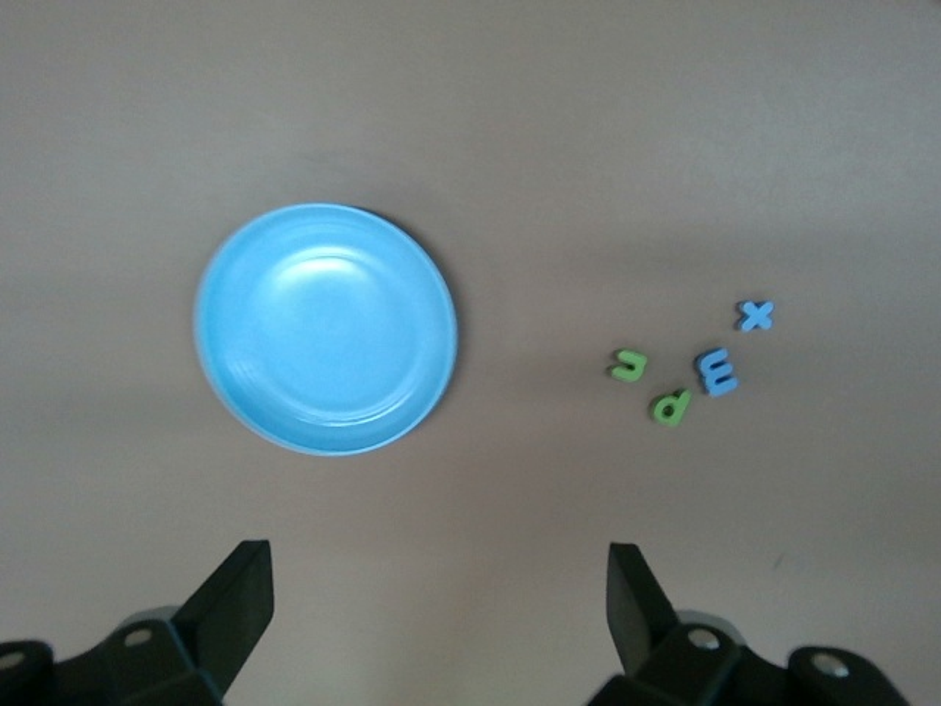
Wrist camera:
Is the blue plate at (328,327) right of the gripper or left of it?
left

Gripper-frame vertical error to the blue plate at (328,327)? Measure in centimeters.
up by 6.2

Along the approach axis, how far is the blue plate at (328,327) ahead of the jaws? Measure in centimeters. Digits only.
30.1

